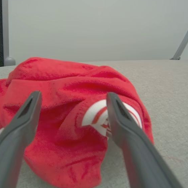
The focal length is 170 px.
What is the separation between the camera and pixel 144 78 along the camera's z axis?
0.397 m

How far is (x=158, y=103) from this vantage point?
319 millimetres

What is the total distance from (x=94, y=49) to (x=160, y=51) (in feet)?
1.521

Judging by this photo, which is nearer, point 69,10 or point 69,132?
point 69,132

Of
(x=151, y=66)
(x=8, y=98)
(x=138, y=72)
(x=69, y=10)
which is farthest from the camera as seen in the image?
(x=69, y=10)

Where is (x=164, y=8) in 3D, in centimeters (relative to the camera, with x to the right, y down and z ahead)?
(33.6, -41.1, 80.9)

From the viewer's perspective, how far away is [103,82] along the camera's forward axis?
0.478 ft

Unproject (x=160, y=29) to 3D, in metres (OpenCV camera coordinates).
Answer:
(0.349, -0.342, 0.890)

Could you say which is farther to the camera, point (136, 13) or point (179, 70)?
point (136, 13)

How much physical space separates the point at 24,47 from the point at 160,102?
0.498 meters

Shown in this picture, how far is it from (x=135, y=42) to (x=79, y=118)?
31.94 inches

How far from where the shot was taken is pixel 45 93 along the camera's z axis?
15.5 cm

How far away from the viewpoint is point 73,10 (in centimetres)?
59.2

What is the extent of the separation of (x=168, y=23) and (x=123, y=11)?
1.045ft

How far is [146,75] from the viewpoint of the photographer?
16.34 inches

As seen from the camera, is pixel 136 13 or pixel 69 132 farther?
pixel 136 13

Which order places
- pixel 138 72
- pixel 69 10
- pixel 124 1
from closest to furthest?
pixel 138 72 < pixel 69 10 < pixel 124 1

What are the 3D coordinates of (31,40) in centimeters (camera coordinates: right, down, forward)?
(-23.3, -19.6, 58.0)

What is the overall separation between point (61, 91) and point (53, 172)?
2.87 inches

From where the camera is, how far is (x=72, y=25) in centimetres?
62.6

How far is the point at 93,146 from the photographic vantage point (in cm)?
15.7

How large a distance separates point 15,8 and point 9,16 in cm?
3.2

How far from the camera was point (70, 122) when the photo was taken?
13.8 cm
